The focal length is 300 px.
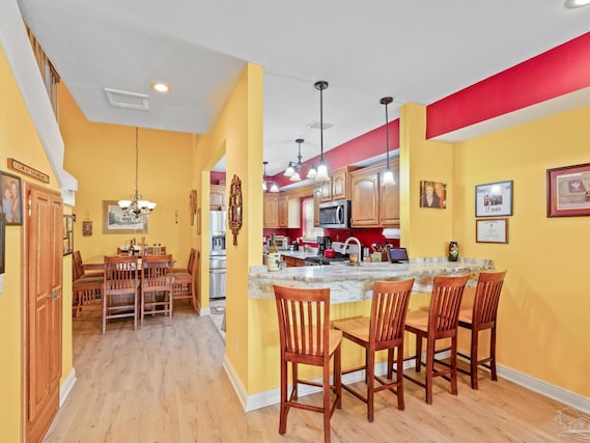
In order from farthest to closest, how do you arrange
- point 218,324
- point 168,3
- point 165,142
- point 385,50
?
1. point 165,142
2. point 218,324
3. point 385,50
4. point 168,3

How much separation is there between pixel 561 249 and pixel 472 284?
82cm

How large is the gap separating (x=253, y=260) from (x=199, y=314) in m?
3.01

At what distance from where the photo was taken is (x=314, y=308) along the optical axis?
2.57 metres

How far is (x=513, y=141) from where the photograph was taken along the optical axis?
301 centimetres

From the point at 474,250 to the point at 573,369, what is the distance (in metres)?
1.24

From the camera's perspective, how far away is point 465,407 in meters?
2.49

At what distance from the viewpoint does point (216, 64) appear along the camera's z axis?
245 centimetres

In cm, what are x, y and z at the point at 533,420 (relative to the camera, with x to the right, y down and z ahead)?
(179, 150, 234)

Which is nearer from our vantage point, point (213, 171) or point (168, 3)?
point (168, 3)

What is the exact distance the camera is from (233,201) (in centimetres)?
284

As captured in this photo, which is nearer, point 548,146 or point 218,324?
point 548,146

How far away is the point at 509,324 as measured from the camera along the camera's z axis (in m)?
3.04

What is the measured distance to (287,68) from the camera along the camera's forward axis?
2592mm

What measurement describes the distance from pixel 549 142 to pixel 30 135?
4064 mm

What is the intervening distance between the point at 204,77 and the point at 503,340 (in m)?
3.82

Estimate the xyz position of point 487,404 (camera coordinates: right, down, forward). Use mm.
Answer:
(1586, 1508, 2549)

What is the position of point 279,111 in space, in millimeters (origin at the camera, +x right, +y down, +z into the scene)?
(-190, -1295, 3519)

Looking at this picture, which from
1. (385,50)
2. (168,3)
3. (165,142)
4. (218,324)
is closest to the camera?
(168,3)

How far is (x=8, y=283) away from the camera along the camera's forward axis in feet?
5.25

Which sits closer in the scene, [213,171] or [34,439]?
[34,439]

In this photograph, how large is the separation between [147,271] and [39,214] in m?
2.86

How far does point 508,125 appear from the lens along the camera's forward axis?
9.70 feet
